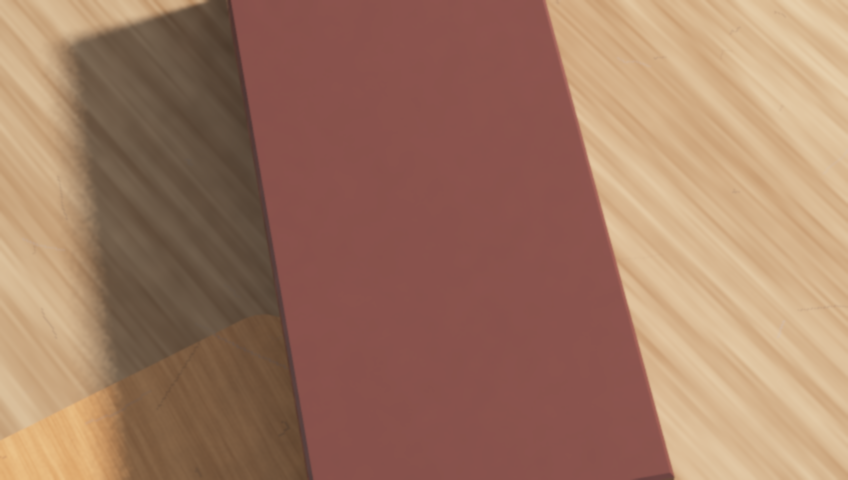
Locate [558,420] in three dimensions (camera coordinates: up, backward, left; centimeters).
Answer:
(-3.6, -40.3, -2.7)

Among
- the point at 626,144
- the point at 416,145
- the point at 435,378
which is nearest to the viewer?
the point at 435,378

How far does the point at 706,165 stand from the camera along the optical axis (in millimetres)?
470

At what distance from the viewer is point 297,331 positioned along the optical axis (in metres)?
0.41

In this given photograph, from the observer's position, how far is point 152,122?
478mm

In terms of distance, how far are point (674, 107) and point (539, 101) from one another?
50 mm

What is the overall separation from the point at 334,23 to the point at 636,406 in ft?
0.38

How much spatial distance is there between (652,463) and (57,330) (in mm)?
140

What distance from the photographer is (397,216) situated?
42.7cm

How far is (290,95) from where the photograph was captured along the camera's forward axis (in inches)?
17.45

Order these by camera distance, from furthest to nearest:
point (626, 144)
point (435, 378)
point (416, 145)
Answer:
point (626, 144) > point (416, 145) > point (435, 378)

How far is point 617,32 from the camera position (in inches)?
19.29

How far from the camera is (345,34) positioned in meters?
0.45

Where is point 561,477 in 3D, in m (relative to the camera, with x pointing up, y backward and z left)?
(-0.047, -0.397, -0.027)

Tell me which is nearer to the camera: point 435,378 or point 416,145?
point 435,378

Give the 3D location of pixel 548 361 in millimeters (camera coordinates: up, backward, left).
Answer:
(-25, -410, -25)

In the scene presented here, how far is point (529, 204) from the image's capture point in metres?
0.43

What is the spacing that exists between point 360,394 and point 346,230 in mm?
39

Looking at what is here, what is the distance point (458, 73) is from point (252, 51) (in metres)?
0.05

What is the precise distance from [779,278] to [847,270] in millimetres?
16

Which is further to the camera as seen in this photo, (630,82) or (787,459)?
(630,82)

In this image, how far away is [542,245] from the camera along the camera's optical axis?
1.389 feet
